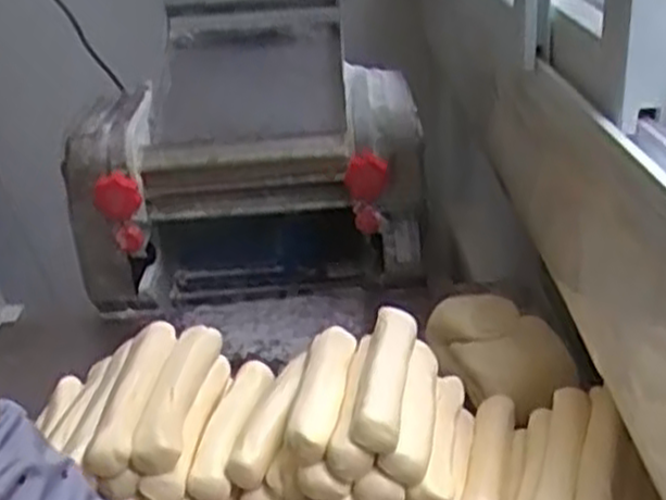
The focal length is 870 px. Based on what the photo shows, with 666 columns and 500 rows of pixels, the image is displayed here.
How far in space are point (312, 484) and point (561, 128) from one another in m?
0.316

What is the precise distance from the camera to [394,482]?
0.537 metres

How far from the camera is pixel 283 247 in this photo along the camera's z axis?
1.007m

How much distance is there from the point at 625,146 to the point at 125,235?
21.59 inches

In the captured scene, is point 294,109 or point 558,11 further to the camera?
point 294,109

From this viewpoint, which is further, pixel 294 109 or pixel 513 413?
pixel 294 109

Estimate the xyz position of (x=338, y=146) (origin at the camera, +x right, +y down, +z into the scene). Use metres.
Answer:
(0.006, -0.106, 0.888)

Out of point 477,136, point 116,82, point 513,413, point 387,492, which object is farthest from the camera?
point 116,82

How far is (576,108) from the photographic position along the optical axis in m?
0.602

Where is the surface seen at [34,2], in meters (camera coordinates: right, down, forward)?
(-0.407, -0.337, 1.212)

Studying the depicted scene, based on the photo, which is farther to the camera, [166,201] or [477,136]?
[477,136]

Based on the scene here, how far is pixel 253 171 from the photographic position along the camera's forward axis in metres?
0.889

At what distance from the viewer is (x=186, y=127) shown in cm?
107.6

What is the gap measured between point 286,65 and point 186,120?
0.139 metres

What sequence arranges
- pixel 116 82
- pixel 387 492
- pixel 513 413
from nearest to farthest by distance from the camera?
pixel 387 492 < pixel 513 413 < pixel 116 82

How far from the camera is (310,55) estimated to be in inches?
41.17

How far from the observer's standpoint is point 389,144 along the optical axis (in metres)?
0.884

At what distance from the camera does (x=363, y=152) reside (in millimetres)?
862

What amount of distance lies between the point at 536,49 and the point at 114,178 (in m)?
0.427

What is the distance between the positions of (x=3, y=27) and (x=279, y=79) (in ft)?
1.538

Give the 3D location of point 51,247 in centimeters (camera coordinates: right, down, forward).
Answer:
(-43.2, -0.4, 135.3)

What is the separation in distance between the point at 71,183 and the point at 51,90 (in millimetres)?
425

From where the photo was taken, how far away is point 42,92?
127.3 cm
